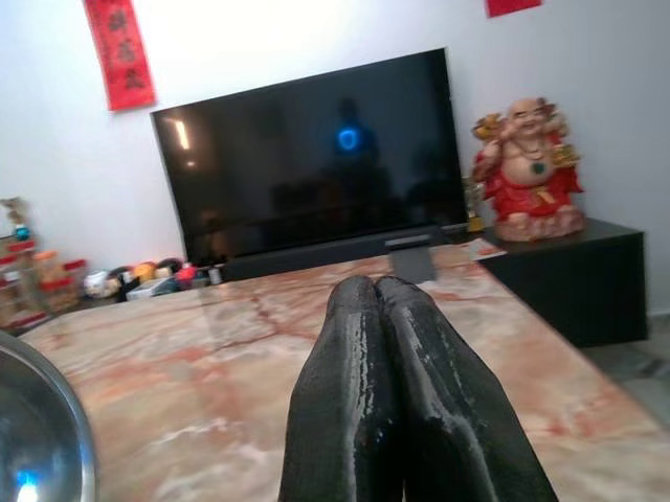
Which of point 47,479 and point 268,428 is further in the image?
point 268,428

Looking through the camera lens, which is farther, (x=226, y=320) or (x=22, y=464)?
(x=226, y=320)

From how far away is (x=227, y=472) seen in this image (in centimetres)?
30.1

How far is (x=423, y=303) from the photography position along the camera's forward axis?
8.0cm

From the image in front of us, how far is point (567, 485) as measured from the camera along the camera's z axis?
23.4 cm

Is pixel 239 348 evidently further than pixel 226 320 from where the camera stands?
No

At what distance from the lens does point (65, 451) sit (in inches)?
9.91

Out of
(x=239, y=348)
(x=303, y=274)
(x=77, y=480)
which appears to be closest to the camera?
(x=77, y=480)

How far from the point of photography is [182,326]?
65.7 centimetres

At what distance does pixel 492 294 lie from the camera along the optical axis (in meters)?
0.536

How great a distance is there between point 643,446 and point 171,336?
567 mm

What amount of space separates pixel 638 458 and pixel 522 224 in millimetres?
1185

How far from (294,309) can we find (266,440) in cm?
30.6

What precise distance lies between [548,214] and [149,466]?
4.329 feet

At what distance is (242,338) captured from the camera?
1.827ft

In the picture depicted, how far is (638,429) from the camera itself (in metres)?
0.266

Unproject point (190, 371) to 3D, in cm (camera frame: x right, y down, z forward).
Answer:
(-16.5, 14.6, 48.8)

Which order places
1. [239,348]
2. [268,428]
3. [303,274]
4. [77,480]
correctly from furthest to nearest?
1. [303,274]
2. [239,348]
3. [268,428]
4. [77,480]

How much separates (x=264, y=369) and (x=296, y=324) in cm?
11.6

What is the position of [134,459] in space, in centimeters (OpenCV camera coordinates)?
(-15.9, 17.2, 33.8)

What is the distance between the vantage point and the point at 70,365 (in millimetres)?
592

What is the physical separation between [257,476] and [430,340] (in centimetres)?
27.2

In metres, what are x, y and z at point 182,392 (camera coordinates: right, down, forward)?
(-0.156, 0.153, 0.438)
